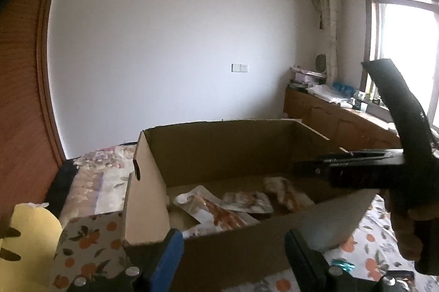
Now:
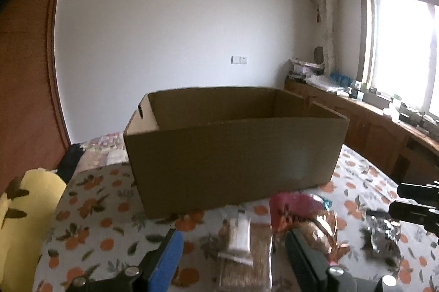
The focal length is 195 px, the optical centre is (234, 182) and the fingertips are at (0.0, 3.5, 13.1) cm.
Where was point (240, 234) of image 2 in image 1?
out of view
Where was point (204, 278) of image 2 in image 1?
out of view
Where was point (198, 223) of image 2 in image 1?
out of view
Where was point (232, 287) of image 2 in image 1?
out of view
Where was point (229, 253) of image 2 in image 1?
out of view
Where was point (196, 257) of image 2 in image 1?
out of view
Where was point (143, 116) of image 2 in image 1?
[141, 176]
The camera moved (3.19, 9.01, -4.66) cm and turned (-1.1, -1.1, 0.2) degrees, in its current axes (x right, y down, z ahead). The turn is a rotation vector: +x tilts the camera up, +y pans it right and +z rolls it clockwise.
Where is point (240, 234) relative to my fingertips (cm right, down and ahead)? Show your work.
In image 1: out of view, so can't triangulate
Depth: about 18.9 cm
Right of the camera: about 0.6 cm
Down from the camera: about 5.2 cm
From the fingertips = (right, down, depth) - fingertips = (0.6, 5.2, 18.9) - (0.0, 3.5, 13.1) = (0.6, 1.7, 5.8) cm
Would closing now pinch that exact spot? no
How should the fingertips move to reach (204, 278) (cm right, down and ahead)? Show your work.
In image 1: out of view, so can't triangulate
Depth: about 18.3 cm
Right of the camera: about -3.2 cm
Down from the camera: about 10.0 cm
From the fingertips = (right, down, depth) - fingertips = (-3.2, 10.0, 18.3) - (0.0, 3.5, 13.1) = (-3.2, 6.5, 5.2) cm
Would closing now pinch that exact spot? no
